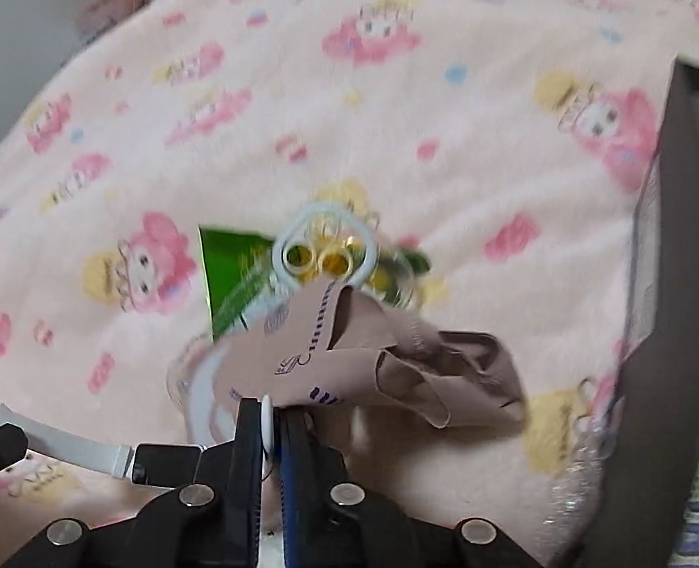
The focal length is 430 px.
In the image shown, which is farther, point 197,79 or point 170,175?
point 197,79

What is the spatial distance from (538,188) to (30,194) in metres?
0.51

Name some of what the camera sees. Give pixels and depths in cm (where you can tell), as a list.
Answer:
- clear phone case (330,255)
- black box (677,311)
- green packet (233,269): 25.8 cm

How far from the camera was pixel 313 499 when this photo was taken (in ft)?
0.25

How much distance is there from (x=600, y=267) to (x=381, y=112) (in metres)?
0.19

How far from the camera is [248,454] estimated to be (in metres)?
0.09

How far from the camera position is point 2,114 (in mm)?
1350

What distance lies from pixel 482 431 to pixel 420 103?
8.87 inches

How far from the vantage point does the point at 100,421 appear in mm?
246

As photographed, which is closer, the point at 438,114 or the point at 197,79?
the point at 438,114

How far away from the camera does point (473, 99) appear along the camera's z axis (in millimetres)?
276

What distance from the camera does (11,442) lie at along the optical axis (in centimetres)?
13.6

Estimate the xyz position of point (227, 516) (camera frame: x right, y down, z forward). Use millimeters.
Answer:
(-22, 44, 70)

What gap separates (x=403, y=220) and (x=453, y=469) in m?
0.15

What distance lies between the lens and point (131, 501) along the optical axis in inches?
8.33

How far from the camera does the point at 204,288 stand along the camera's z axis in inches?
10.93

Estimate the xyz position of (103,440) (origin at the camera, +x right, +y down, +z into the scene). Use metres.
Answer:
(-0.162, 0.107, 0.238)
